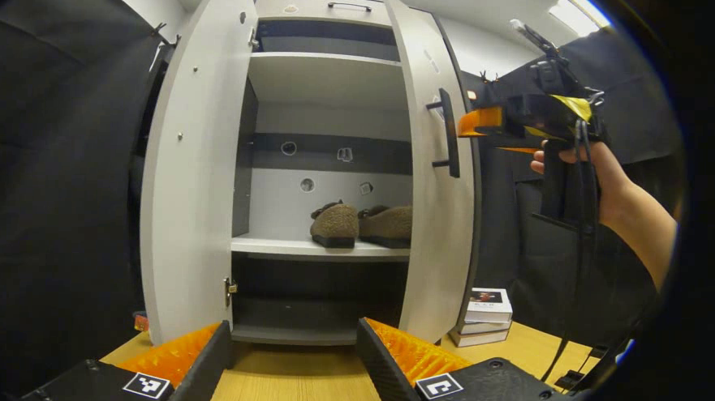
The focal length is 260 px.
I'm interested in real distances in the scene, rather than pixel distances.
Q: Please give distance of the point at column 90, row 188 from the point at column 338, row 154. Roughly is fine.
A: Straight line: 84 centimeters.
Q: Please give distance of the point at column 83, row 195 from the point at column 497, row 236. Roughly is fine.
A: Straight line: 182 centimeters.
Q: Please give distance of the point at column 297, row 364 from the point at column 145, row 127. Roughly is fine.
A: Straight line: 64 centimeters.
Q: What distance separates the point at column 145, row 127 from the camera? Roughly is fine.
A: Close to 20 centimeters.
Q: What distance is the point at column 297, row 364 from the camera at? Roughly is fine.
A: Depth: 51 centimeters.
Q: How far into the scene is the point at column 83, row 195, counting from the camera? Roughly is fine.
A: The depth is 48 centimeters.
